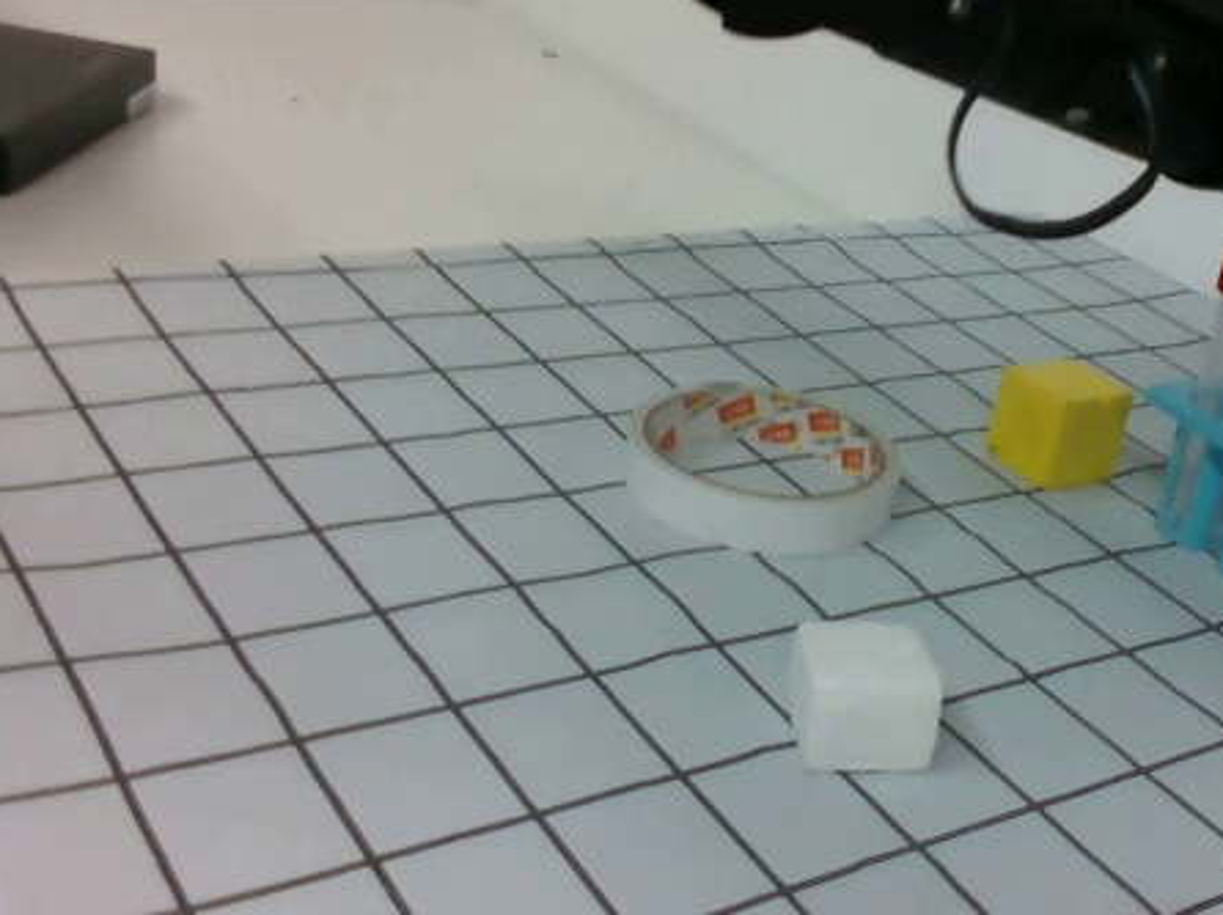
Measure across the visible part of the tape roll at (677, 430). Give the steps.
Real size ≈ 8.8 cm
Edge pixels: (631, 448), (894, 492)
Size in pixels = √((894 − 631)² + (492 − 448)²) = 267 px
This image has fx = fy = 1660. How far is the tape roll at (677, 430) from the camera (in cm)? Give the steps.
Distance from the camera = focal length × real size / size in pixels = 1660 × 8.8 / 267 = 54.7 cm
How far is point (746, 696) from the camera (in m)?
0.45
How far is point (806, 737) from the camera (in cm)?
42.8
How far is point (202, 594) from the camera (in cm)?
45.8
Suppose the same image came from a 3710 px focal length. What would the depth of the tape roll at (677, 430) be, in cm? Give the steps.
Distance from the camera = focal length × real size / size in pixels = 3710 × 8.8 / 267 = 122.3 cm
